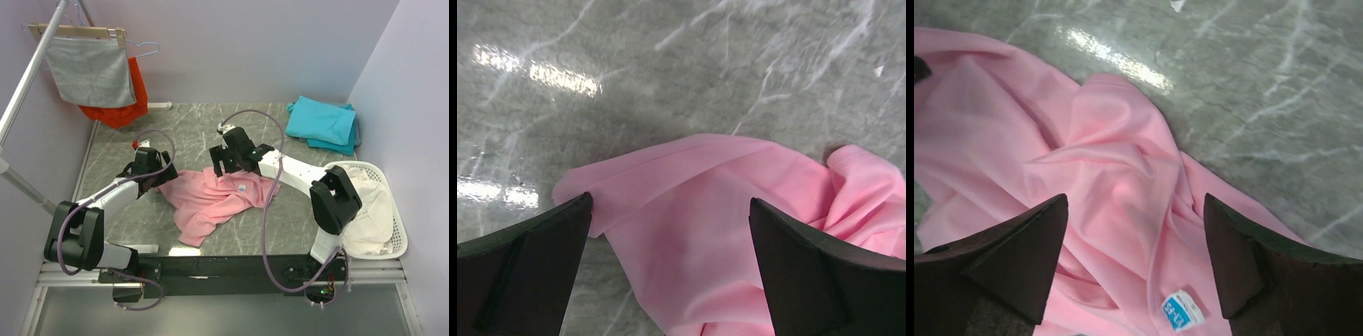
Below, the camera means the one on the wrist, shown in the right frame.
How far from the tips of my gripper is the small blue tag seen at (1180, 312), in centimeters? Round it. 10 cm
